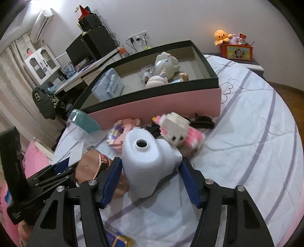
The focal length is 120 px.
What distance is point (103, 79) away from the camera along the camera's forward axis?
0.721ft

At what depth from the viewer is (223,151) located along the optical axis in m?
0.110

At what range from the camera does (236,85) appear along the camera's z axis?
6.05 inches

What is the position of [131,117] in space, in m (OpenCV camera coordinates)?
(-0.028, -0.019, 0.174)

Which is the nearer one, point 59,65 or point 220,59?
point 220,59

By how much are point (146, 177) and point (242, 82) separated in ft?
0.738

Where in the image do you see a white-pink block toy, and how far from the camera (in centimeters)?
(178, 129), 9.7 centimeters

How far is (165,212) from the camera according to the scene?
0.096 m

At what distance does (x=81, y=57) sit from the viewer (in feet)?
3.870

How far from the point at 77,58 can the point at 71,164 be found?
5.814 ft

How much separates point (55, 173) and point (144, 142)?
0.185 meters

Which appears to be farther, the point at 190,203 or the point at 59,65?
the point at 59,65

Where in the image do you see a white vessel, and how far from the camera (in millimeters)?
[148,161], 87 millimeters

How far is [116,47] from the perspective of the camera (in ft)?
3.585

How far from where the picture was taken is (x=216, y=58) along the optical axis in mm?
228

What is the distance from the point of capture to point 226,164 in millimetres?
100

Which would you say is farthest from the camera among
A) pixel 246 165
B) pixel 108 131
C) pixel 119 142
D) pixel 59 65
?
pixel 59 65

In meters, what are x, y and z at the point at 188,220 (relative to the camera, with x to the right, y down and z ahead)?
(0.037, 0.086, 0.082)

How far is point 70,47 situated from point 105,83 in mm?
1686

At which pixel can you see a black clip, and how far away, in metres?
(203, 121), 0.134 metres
